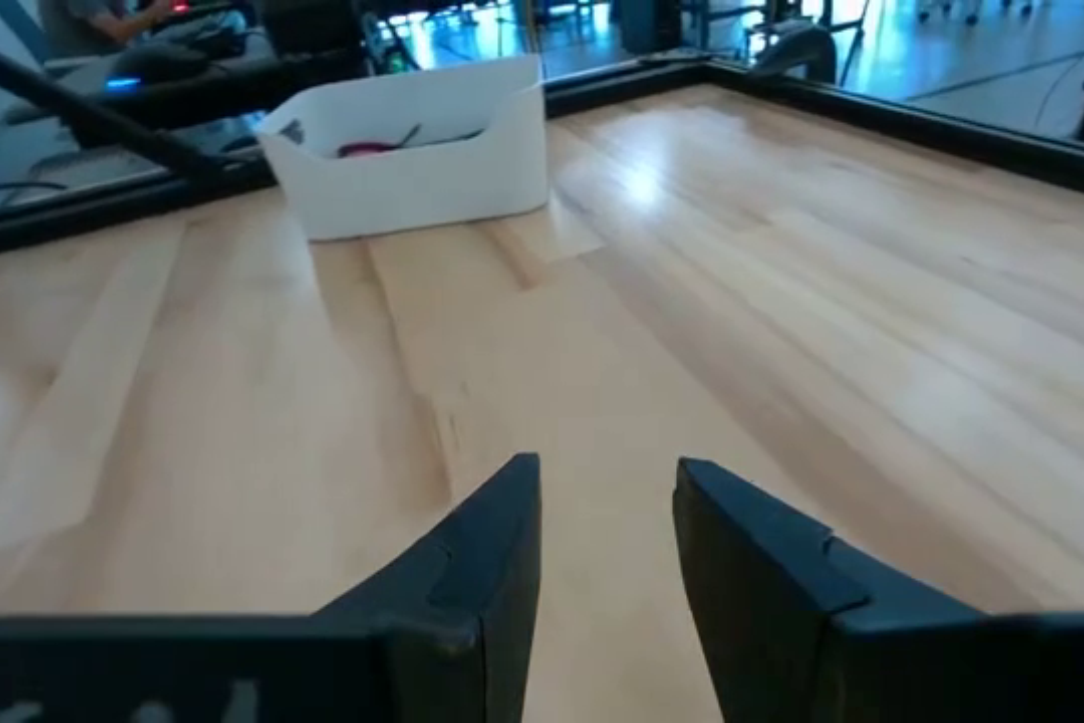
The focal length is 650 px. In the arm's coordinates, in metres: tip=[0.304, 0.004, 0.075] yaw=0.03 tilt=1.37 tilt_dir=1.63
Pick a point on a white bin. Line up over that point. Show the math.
White bin: at (470, 179)
Spot straight below the gripper: below the picture
Error right in the picture: about -0.074 m
Error up in the picture: about 0.349 m
Picture right, in the arm's axes = (cos(yaw), sin(yaw)) = (cos(0.03), sin(0.03)) = (1.000, 0.030)
Picture up, in the arm's axes = (-sin(yaw), cos(yaw)) = (-0.030, 1.000)
Move = error right * picture right + error up * picture up = -0.074 * (1.000, 0.030) + 0.349 * (-0.030, 1.000) = (-0.084, 0.347) m
Target = tip + move = (0.304, 0.004) + (-0.084, 0.347) = (0.220, 0.351) m
Length of the move = sqrt((-0.084)^2 + 0.347^2) = 0.357 m
Lined up before moving (within 0.02 m)? 0.357 >= 0.02, so no
